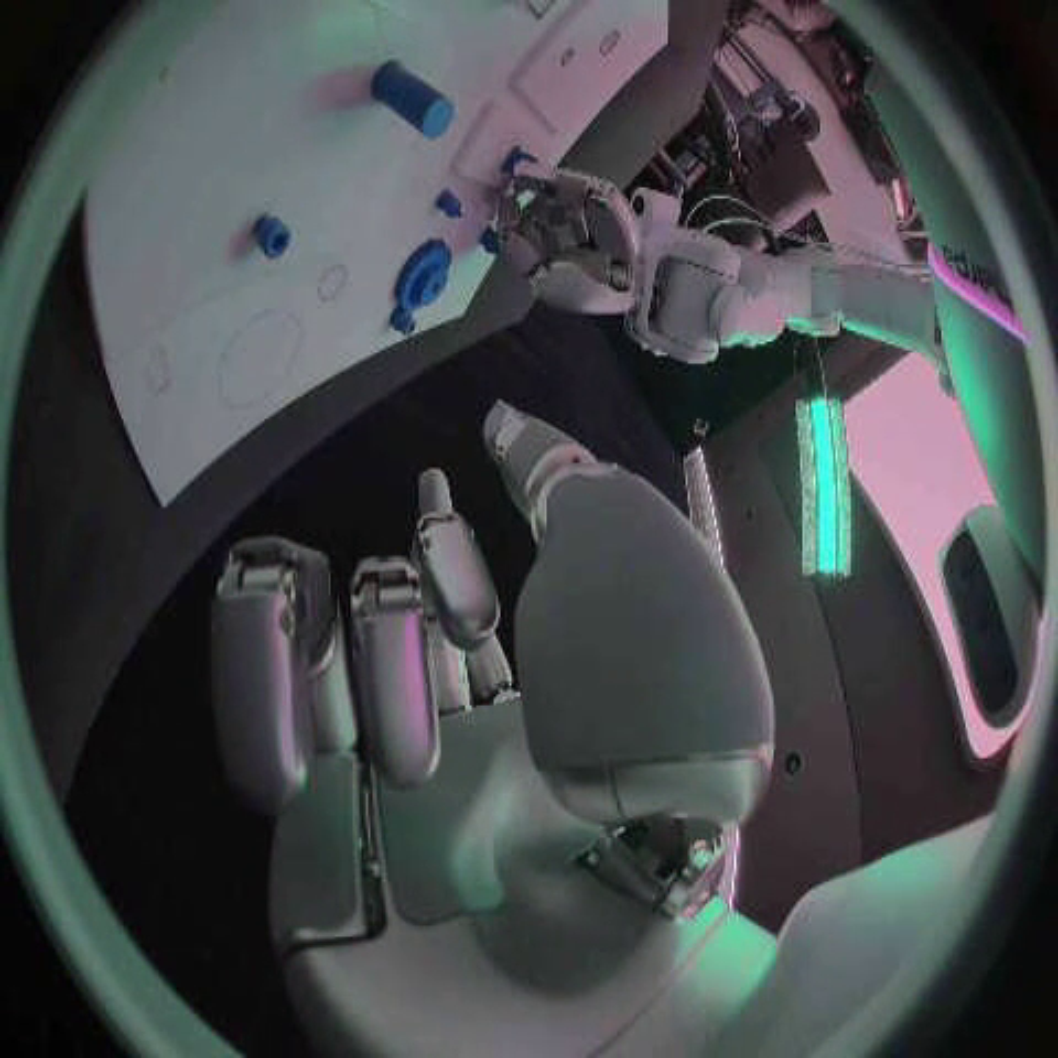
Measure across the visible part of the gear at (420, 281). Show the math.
True size ~ 7.5 cm
Endpoints: (392, 324), (445, 245)
Apparent size = sqrt((445 - 392)**2 + (324 - 245)**2) = 95 px
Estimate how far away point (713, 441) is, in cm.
221.9
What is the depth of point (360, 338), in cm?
22.1
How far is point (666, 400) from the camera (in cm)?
221.5
